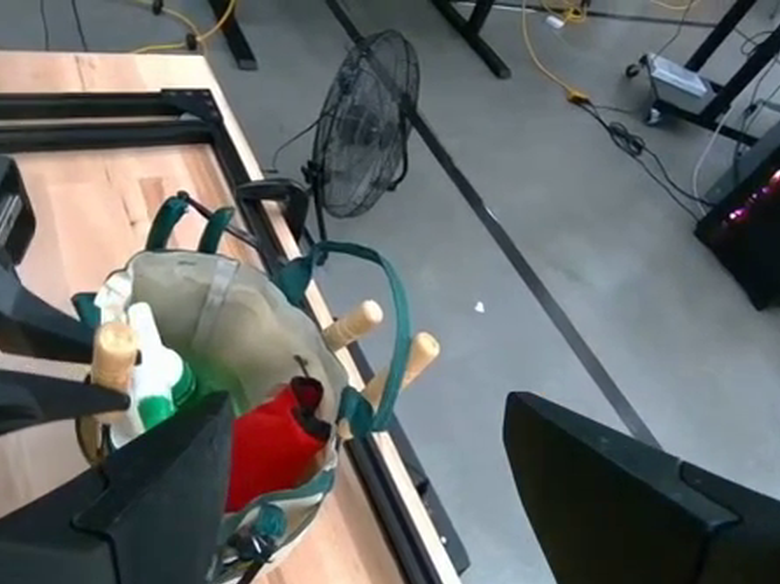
Q: need to line the fingers up with the bag at (235,324), which way, left or right?
A: Left
Q: How far does the TCP still need to travel forward to reach the level of the round wooden handle at (362,317)?
A: 228 mm
Q: Estimate how much forward motion is left before the fingertips draw even with the bag at (235,324).
A: 280 mm
